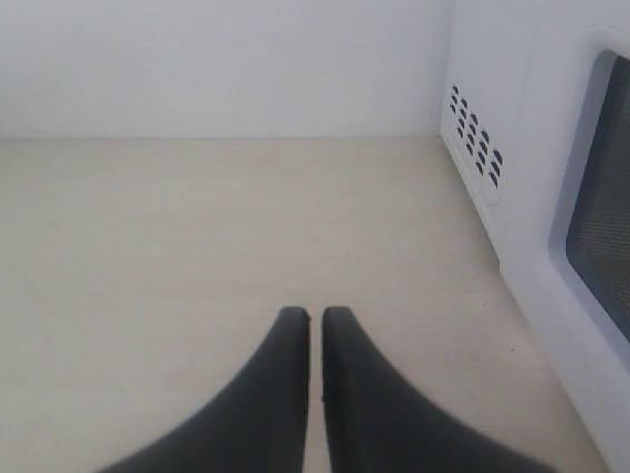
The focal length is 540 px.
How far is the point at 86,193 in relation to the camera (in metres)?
0.560

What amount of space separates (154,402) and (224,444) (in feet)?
0.984

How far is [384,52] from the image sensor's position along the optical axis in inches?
23.60

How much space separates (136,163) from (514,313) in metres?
0.432

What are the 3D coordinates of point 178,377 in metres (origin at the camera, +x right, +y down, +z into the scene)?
(-0.088, 0.091, 0.357)

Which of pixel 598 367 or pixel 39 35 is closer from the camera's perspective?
pixel 598 367

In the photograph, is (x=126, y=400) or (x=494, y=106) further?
(x=494, y=106)

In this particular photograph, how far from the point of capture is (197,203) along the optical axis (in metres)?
0.541

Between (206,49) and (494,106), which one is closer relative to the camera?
(494,106)

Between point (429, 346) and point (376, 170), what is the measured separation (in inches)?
10.55

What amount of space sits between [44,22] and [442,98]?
449 millimetres

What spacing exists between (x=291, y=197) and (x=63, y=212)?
22.0 cm

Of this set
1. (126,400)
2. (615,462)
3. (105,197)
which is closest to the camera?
(615,462)

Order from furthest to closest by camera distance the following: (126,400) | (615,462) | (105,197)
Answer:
(105,197), (126,400), (615,462)

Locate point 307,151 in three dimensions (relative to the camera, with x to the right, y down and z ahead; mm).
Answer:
(-9, -100, 641)

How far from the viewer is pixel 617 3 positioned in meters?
0.263

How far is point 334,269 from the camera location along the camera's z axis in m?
0.450

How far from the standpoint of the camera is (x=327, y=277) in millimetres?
441

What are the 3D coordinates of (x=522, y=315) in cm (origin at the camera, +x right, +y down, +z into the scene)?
(15.0, 5.7, 39.8)

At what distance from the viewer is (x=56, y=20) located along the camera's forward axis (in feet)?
1.939

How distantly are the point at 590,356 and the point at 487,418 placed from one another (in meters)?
0.069

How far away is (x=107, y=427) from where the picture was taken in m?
0.327

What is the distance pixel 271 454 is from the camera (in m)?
0.062
